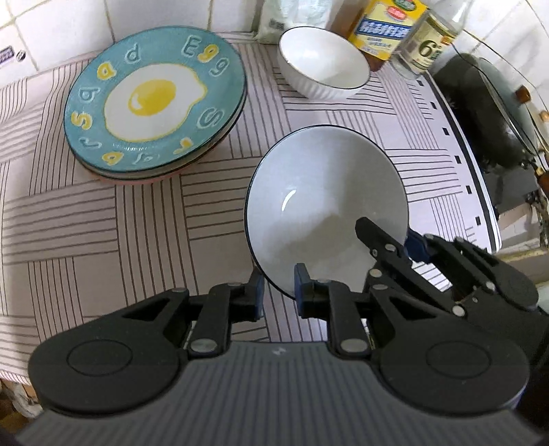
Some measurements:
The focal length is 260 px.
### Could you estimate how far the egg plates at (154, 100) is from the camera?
23.2cm

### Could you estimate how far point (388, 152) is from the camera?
31.5cm

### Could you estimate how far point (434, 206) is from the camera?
31.5cm

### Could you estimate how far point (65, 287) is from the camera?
18.5cm

